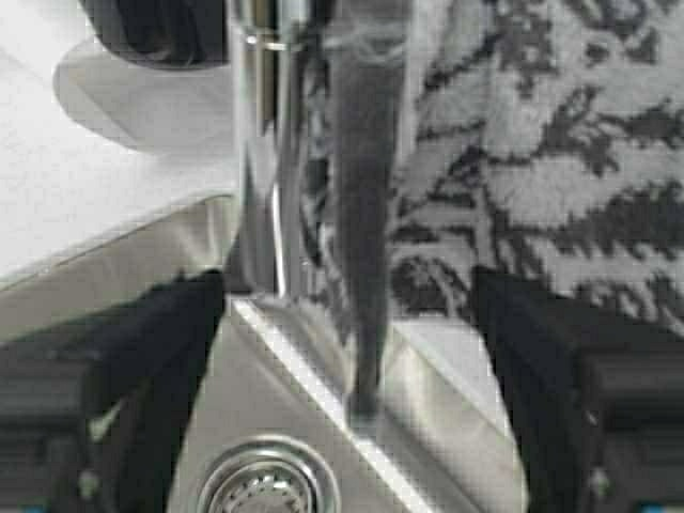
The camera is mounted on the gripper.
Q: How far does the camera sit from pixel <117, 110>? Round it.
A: 20 inches
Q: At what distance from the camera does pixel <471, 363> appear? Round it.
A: 16 inches
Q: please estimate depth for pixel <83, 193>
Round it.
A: 19 inches
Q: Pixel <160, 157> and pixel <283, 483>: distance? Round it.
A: 10 inches
